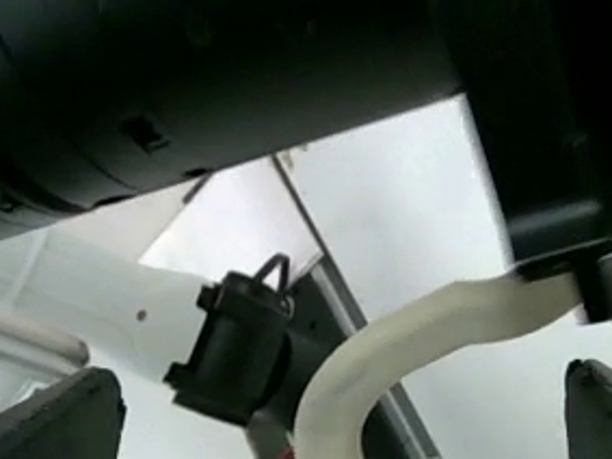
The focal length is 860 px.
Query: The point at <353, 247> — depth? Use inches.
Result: I'd say 25.7 in.
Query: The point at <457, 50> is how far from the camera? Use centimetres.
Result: It's roughly 8.0 cm from the lens.
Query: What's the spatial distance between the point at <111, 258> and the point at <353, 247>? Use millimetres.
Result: Around 227 mm, point to point.
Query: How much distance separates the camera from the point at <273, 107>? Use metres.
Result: Maybe 0.104 m.
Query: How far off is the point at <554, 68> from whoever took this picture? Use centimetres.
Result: 8.1 cm, roughly.
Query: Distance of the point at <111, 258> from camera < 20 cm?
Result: No.
